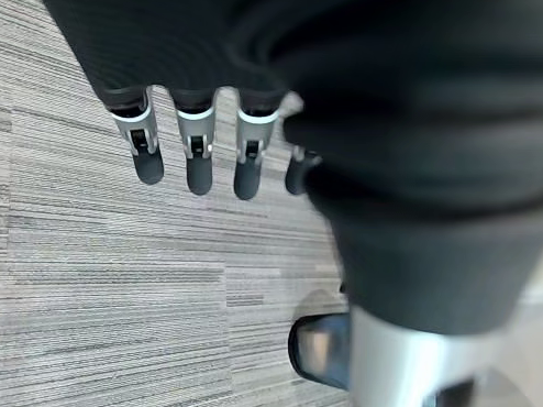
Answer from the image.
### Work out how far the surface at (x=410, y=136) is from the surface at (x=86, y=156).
approx. 66.3 cm

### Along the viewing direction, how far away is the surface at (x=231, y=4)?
approx. 6.4 cm

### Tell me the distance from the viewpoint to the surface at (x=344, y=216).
approx. 6.9 cm

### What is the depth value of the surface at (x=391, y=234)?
approx. 6.3 cm

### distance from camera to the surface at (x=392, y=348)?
approx. 7.6 cm

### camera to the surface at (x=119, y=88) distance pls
approx. 9.3 cm

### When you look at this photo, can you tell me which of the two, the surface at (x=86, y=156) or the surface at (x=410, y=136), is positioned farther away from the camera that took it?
the surface at (x=86, y=156)

